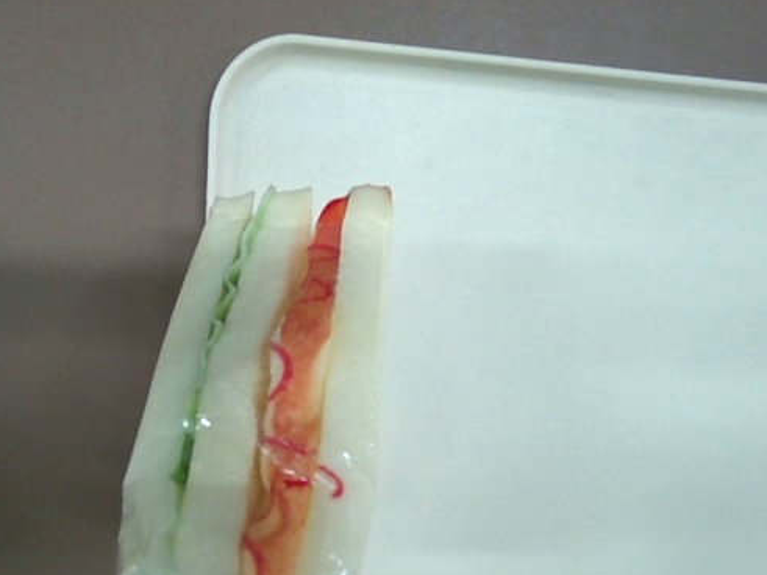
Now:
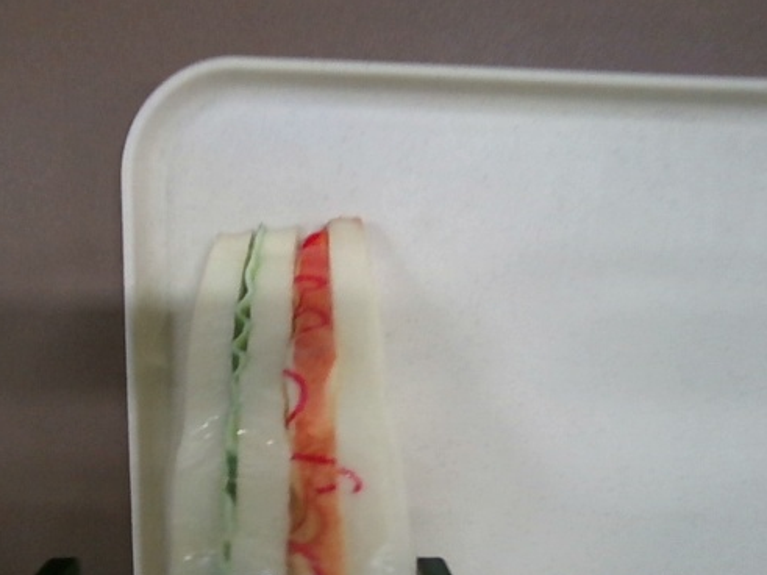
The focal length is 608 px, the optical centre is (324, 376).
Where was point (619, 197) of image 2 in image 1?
[567, 153]
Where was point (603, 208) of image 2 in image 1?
[555, 161]
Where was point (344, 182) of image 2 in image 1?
[369, 132]
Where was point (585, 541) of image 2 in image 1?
[530, 408]
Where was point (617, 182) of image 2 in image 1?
[566, 142]
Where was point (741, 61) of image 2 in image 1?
[657, 57]
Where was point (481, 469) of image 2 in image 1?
[458, 352]
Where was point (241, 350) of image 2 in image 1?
moved
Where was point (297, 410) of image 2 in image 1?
moved
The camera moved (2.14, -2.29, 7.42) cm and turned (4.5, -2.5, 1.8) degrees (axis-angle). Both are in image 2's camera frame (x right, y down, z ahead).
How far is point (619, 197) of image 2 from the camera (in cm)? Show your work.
Match in image 1: (567, 153)
Lens distortion: small
With the camera's turn undone = (567, 153) rotated by (-4.5, 2.5, -1.8) degrees = (585, 194)
Shift in x = 585 - 619 = -34 px
Pixels from centre = 585 - 324 = 261 px
Depth = (focal length * move right - pixels from centre * move ahead) / shift = (608 * 2.14 - 261 * 7.42) / (-34) = (1301.12 - 1936.62) / (-34) = -635.5 / (-34) = 18.7 cm
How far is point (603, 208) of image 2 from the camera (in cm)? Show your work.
Match in image 1: (555, 161)
Lens distortion: small
With the camera's turn undone = (555, 161) rotated by (-4.5, 2.5, -1.8) degrees = (574, 203)
Shift in x = 574 - 603 = -29 px
Pixels from centre = 574 - 324 = 250 px
Depth = (focal length * move right - pixels from centre * move ahead) / shift = (608 * 2.14 - 250 * 7.42) / (-29) = (1301.12 - 1855) / (-29) = -553.88 / (-29) = 19.1 cm
